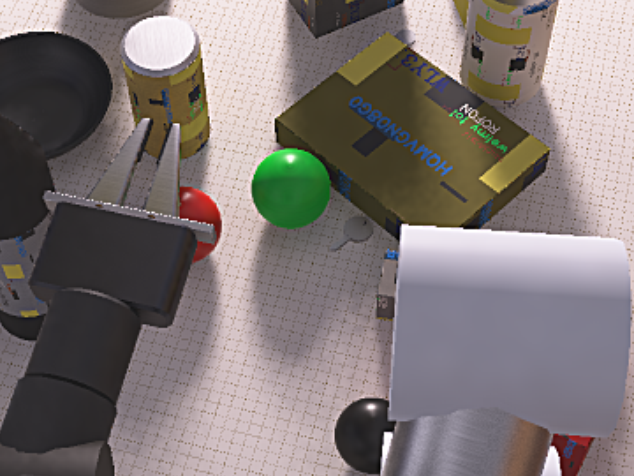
As the crow flies, the ball at (291,189) to the key at (354,231) is eight centimetres.
The segment joining point (29,34) and point (349,184) has a length of thirty-three centimetres.
The direct distance between point (576,443) and point (569,187) works out to twenty-eight centimetres.
